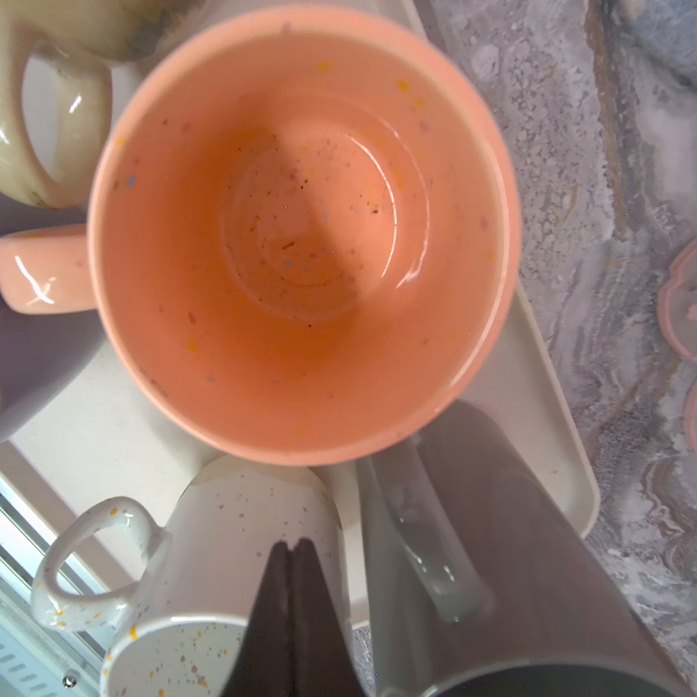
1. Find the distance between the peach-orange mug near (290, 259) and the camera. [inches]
I'd say 6.5 inches.
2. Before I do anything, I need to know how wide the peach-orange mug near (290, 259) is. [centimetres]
Close to 8.7 centimetres.
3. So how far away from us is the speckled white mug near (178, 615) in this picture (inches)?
Roughly 4.8 inches.
